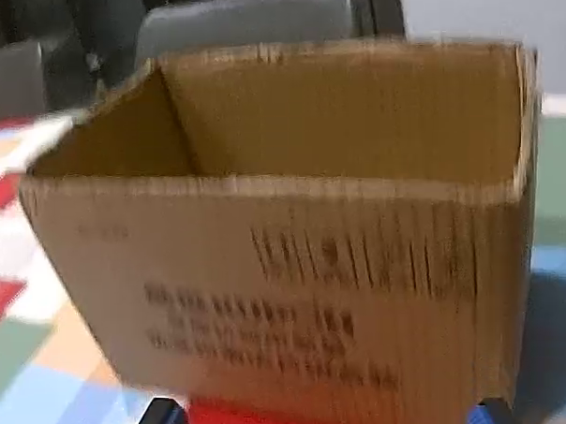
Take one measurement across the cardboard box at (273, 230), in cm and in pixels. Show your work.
Actual span ≈ 20.4 cm
Edges: (263, 412), (285, 47)
Span in pixels = √((285 − 263)² + (412 − 47)²) = 366 px
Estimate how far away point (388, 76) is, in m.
0.307
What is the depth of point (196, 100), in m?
0.360
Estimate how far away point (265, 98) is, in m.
0.342
